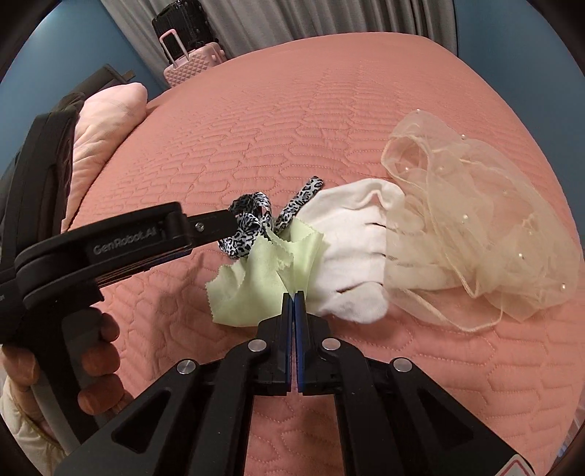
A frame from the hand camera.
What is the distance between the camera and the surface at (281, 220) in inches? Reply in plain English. Measured from the camera, the surface at (281, 220) is 6.4 inches away.
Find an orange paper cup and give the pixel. I don't see the orange paper cup anywhere in the frame.
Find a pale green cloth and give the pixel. (256, 278)
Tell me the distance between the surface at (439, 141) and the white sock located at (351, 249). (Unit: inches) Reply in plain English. From the surface at (439, 141) to the white sock located at (351, 249) it is 5.3 inches.
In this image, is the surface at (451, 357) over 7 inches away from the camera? No.
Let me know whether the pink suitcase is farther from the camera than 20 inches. Yes.
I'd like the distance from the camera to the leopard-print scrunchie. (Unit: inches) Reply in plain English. Measured from the camera, the leopard-print scrunchie is 6.0 inches away.
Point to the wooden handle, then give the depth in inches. I can't find the wooden handle in this picture.
